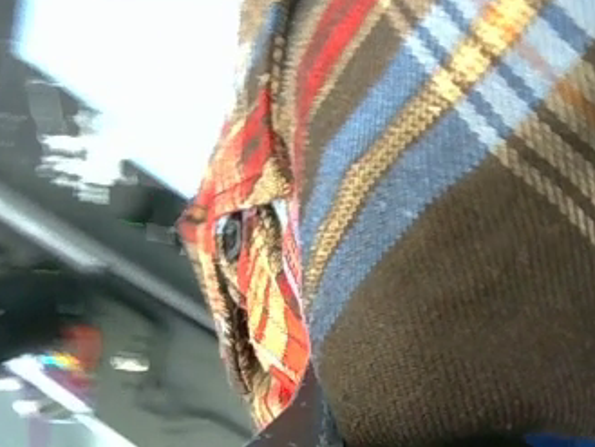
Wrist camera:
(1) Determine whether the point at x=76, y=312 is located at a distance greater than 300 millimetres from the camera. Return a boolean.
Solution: true
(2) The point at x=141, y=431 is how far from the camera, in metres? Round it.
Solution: 0.53 metres
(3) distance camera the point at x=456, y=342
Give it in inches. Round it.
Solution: 3 inches
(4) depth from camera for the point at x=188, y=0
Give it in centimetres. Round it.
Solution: 40 centimetres
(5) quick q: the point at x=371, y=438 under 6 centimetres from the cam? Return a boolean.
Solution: false
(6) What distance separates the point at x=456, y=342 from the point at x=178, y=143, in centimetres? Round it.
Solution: 36 centimetres
